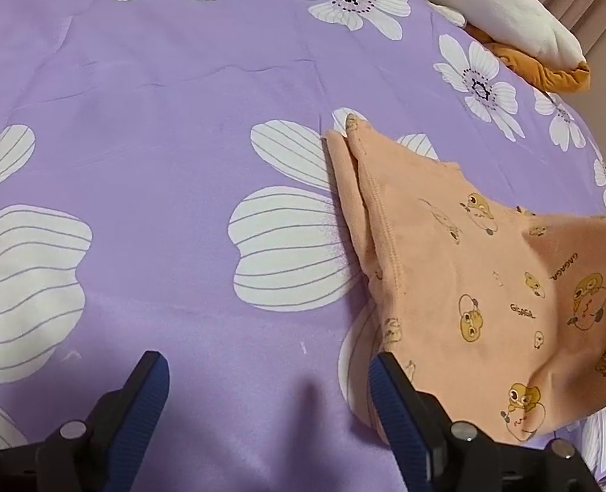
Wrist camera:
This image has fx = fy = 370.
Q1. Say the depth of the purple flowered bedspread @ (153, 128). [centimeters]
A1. 19.8 centimeters from the camera.

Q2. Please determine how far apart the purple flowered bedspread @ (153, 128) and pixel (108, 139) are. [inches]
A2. About 1.2 inches.

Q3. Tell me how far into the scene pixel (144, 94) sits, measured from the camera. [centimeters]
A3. Around 21.2 centimeters.

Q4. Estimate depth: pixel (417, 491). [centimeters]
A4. 6.8 centimeters from the camera.

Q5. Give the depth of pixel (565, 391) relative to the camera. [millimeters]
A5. It's about 181 millimeters away.

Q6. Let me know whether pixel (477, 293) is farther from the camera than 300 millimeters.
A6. no

